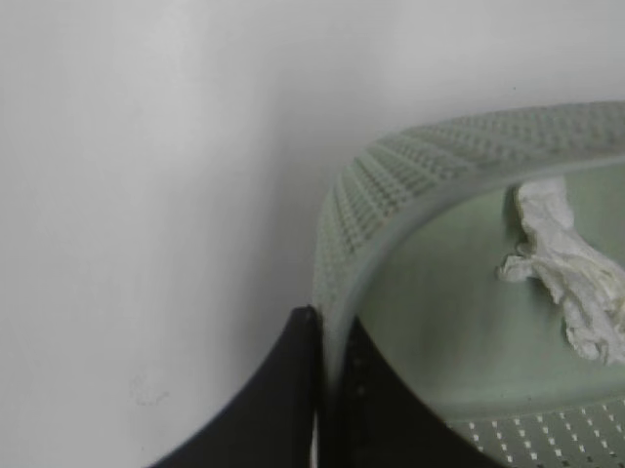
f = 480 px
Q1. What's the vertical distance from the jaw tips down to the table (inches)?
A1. 4.8

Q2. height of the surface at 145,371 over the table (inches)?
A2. 0.0

